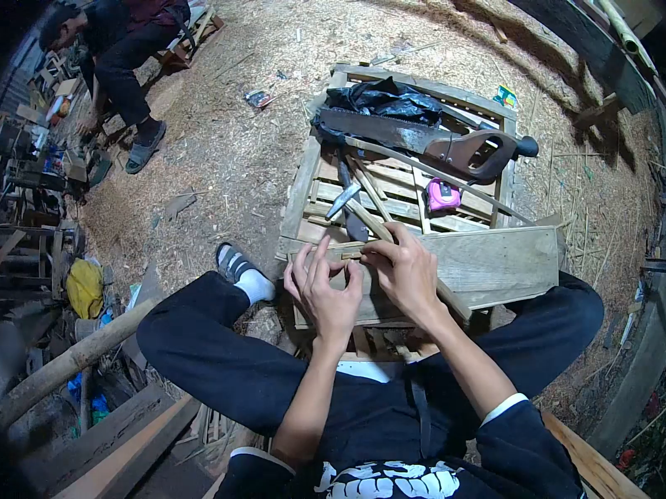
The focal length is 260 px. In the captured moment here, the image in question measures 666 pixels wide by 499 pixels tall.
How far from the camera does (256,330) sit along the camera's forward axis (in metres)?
0.798

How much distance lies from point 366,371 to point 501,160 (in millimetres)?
503

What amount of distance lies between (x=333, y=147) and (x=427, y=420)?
20.34 inches

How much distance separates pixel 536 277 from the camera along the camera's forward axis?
356mm

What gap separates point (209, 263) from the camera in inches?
33.66

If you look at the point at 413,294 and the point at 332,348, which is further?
the point at 332,348

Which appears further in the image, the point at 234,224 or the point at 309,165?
the point at 234,224

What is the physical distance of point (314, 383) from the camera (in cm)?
33.8

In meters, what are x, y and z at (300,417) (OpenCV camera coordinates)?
(-0.054, 0.252, 0.325)

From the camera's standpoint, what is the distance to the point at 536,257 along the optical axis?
0.357m

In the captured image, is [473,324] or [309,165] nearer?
[309,165]

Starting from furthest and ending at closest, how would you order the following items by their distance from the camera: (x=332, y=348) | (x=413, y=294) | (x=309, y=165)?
(x=309, y=165), (x=332, y=348), (x=413, y=294)

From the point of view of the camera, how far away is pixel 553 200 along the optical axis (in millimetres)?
716

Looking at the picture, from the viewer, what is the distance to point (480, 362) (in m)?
0.282

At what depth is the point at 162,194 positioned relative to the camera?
2.875 feet

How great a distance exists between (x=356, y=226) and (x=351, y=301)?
137mm

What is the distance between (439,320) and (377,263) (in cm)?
12.2

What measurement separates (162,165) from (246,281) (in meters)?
0.687

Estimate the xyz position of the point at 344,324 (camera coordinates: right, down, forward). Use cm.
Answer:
(1.6, 10.5, 35.1)

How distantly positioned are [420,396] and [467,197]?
376mm

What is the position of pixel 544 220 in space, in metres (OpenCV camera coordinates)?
(0.742, -0.109, 0.675)

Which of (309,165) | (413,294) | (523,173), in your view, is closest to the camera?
(413,294)

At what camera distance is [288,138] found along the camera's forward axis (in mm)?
841
